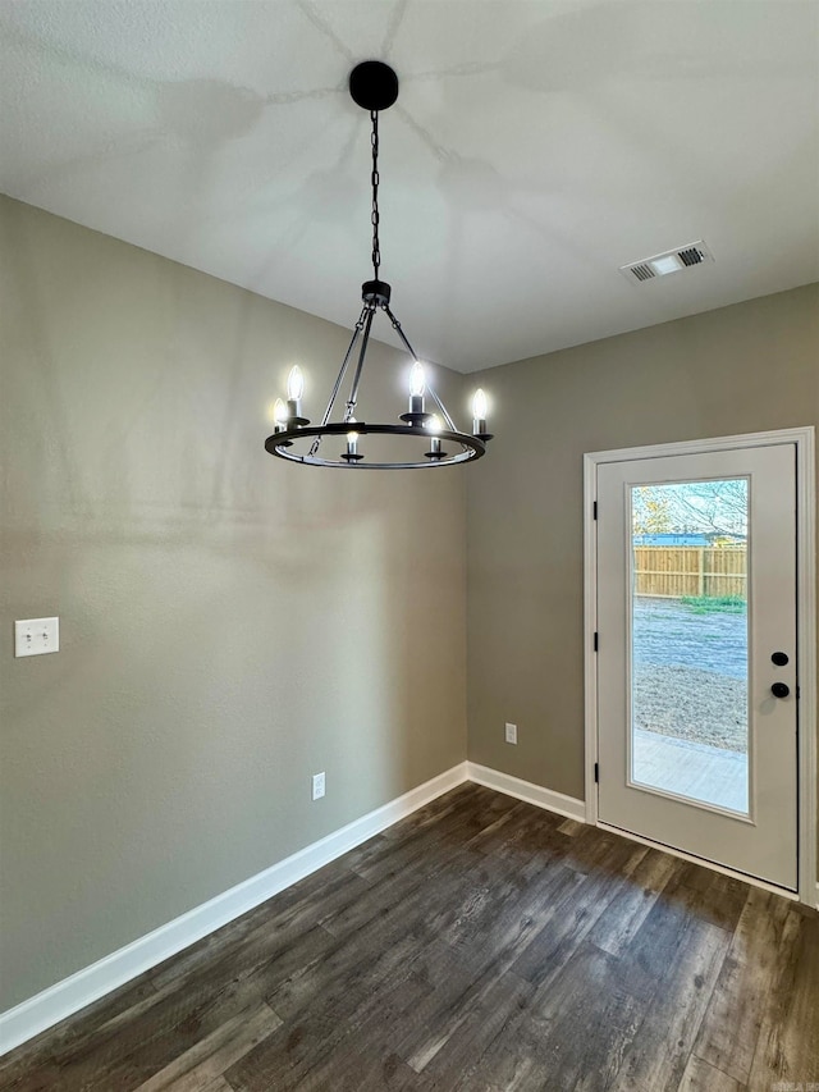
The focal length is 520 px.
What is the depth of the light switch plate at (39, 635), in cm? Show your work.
Edges: (14, 637), (59, 637)
Physical span ≈ 15.6 cm
Span in pixels = 59 - 14 = 45 px
Depth = focal length * physical span / span in pixels = 520 * 15.6 / 45 = 180.3 cm
